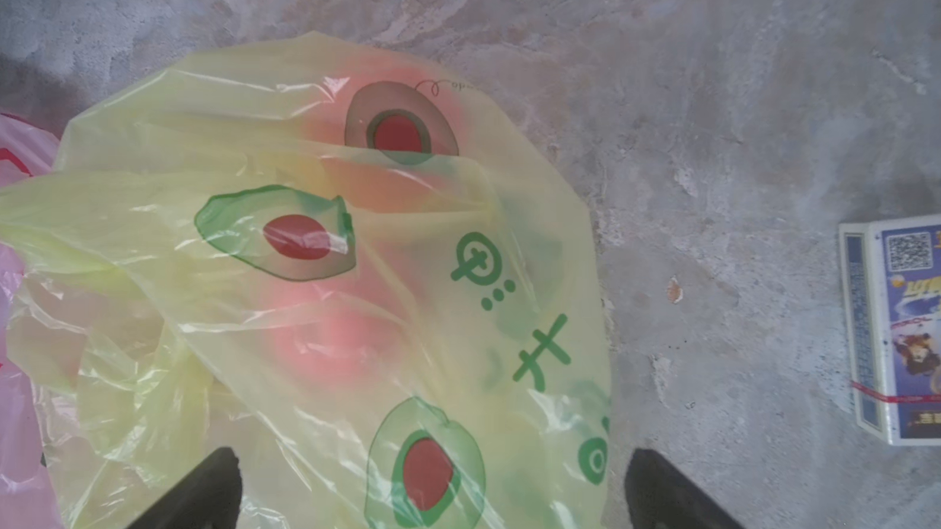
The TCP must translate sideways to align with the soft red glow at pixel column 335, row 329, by 0.031 m left.
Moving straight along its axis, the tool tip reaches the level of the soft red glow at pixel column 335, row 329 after 0.035 m.
